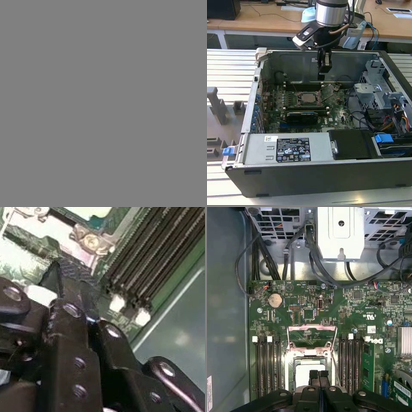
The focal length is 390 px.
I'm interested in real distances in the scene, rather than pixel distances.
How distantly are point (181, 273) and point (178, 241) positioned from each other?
0.023m

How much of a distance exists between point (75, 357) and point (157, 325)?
0.187 m

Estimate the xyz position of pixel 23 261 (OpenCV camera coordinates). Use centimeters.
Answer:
(-5.1, -3.2, 25.0)

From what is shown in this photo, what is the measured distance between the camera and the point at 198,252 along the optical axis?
262 millimetres

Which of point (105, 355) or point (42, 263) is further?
point (42, 263)

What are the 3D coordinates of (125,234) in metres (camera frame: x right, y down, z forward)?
(0.014, -0.047, 0.249)

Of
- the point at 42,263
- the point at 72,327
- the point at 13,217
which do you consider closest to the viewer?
the point at 72,327

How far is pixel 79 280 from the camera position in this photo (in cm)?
15.4

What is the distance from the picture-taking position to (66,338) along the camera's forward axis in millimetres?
103

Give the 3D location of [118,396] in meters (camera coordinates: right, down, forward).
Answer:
(0.004, 0.022, 0.101)

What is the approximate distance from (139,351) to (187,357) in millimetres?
53

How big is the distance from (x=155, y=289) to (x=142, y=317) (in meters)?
0.021

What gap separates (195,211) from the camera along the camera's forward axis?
9.69 inches

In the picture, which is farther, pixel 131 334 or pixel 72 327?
pixel 131 334

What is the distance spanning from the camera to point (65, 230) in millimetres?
237

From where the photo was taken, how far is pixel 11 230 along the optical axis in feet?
0.786

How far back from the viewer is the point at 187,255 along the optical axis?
26.1 cm

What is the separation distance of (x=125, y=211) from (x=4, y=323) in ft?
0.511

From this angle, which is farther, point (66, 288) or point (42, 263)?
point (42, 263)

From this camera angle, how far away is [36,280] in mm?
258

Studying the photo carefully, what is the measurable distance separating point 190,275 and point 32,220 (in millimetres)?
109

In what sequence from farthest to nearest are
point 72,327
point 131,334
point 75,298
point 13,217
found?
point 131,334, point 13,217, point 75,298, point 72,327

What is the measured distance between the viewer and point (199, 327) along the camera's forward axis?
23.5 centimetres
